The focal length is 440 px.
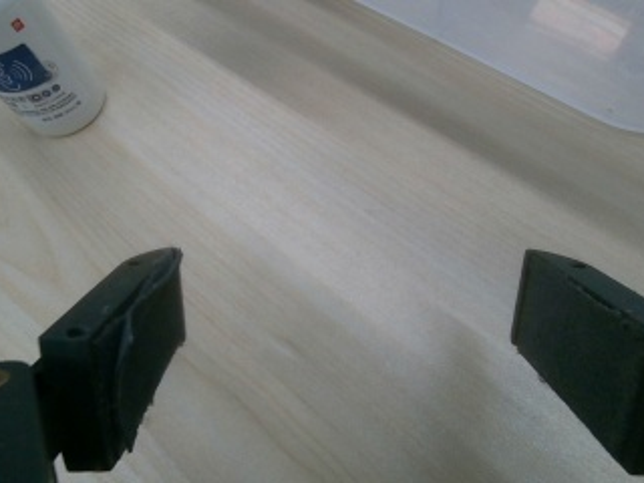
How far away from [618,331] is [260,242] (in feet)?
0.306

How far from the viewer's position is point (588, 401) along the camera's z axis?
0.075m

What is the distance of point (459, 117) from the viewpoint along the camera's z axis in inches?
5.91

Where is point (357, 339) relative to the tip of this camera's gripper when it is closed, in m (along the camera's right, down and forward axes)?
(0.005, 0.021, 0.009)

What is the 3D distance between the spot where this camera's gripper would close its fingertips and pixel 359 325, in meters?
0.021

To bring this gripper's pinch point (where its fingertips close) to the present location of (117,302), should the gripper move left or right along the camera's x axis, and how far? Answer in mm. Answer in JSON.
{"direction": "left", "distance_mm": 38}

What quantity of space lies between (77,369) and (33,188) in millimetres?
115

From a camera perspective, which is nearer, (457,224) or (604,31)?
(457,224)

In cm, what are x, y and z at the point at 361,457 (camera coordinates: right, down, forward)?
(1.0, 5.4, 11.0)

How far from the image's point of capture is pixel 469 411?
0.113 meters

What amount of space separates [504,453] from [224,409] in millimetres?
72

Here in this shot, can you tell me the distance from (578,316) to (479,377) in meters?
0.046

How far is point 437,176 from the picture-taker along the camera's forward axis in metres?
0.141

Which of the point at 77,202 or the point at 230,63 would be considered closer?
the point at 77,202

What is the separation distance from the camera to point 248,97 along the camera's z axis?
0.158 metres

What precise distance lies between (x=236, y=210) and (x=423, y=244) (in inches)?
2.33

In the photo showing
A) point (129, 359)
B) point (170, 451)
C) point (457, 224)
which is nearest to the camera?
point (129, 359)

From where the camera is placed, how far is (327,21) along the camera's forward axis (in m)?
0.172

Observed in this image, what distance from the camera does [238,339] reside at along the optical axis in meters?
0.123

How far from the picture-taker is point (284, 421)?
11.4 centimetres

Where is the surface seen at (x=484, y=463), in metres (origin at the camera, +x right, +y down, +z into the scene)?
(0.040, 0.055, 0.108)

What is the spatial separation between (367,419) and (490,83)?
0.120m

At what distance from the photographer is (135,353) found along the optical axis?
6.9cm

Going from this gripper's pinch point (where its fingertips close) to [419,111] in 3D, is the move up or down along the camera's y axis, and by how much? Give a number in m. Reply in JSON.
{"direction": "up", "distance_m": 0.051}

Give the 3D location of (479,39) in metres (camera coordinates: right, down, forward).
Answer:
(0.059, -0.075, 0.164)

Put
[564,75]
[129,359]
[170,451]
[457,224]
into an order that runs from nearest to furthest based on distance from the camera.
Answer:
1. [129,359]
2. [170,451]
3. [457,224]
4. [564,75]

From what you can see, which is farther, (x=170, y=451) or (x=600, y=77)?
(x=600, y=77)
